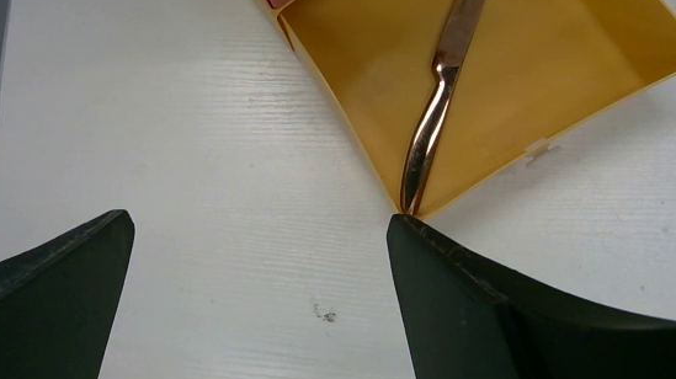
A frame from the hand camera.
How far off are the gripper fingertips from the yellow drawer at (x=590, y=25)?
29 cm.
